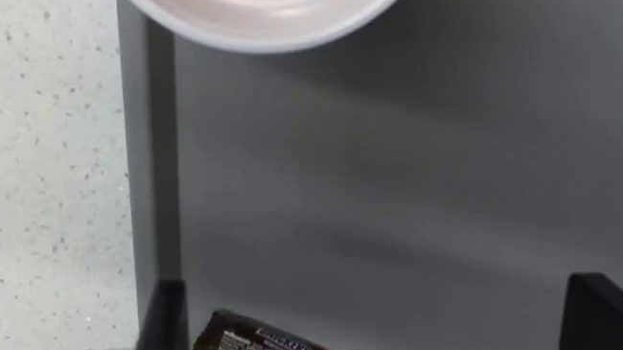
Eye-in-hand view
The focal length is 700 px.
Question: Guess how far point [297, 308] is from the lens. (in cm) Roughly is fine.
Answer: Roughly 36 cm.

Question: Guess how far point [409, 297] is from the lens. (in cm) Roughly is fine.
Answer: Roughly 35 cm.

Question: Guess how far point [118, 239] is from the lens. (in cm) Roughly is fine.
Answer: Roughly 34 cm.

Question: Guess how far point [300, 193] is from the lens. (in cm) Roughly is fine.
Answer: Roughly 33 cm.

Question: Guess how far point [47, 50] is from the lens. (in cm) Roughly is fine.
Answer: Roughly 30 cm.

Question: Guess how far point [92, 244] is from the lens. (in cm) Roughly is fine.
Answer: Roughly 34 cm.

